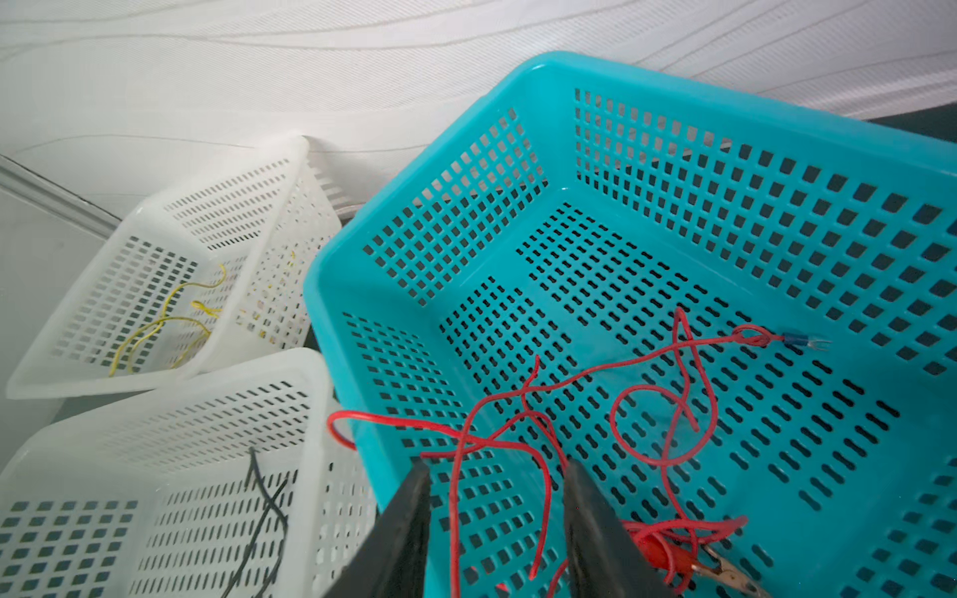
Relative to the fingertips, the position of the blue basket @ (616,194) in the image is higher.
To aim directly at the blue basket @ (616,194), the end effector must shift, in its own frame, up.
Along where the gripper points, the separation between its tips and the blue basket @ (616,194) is 24.2 cm.
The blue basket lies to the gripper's right.
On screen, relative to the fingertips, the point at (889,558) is lower.
